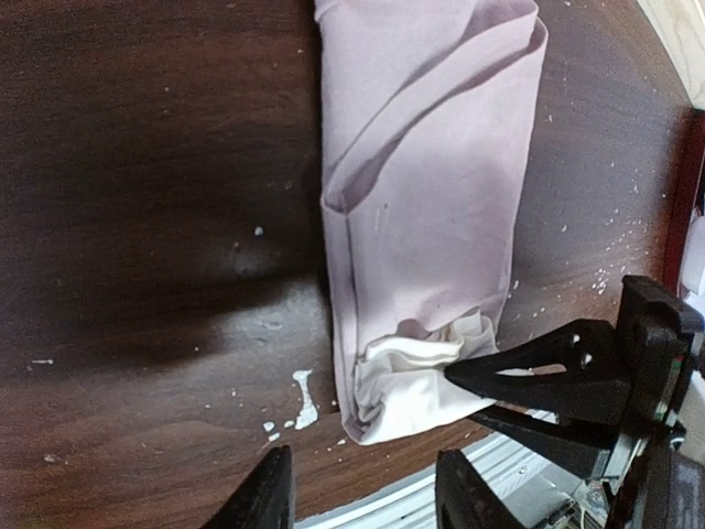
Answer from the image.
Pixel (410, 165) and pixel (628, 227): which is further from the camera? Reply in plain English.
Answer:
The farther one is pixel (628, 227).
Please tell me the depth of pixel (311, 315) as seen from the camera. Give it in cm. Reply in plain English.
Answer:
It's 13.3cm away.
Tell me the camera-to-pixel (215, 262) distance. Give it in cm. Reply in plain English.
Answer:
I'd estimate 10.9cm.
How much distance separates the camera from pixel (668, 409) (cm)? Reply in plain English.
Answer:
10.6cm, roughly.
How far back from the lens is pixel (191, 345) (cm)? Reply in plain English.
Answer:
Roughly 11.3cm.
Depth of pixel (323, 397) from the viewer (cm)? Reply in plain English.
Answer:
15.1cm or so.
